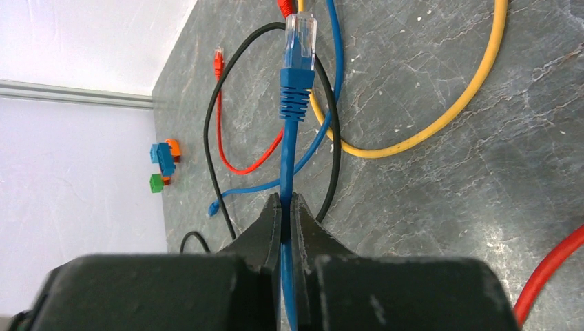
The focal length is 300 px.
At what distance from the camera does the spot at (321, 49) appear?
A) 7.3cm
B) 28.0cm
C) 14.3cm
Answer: B
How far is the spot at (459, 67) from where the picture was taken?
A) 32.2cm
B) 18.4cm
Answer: B
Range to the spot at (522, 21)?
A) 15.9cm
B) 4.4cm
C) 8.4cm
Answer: A
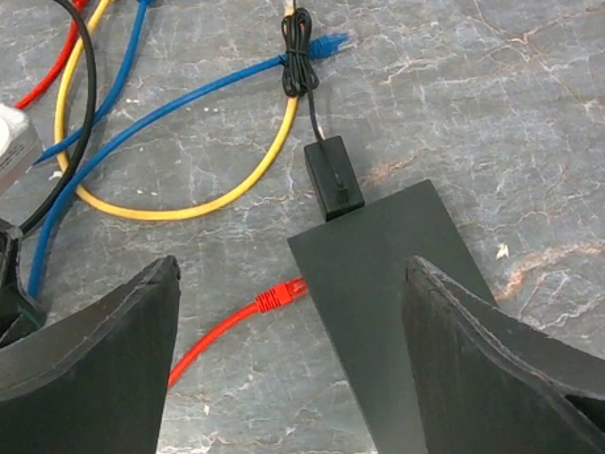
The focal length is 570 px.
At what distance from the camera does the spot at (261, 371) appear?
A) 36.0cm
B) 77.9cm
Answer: A
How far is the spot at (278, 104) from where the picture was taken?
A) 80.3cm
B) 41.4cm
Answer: B
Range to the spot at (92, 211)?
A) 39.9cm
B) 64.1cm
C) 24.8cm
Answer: A
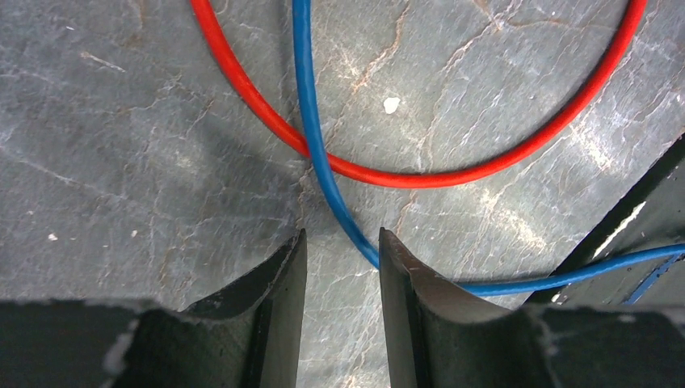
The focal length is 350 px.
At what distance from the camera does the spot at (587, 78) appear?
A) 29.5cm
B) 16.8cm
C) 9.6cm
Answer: B
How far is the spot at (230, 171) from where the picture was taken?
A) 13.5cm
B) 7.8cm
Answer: A
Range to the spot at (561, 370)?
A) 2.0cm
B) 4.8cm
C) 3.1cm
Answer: C
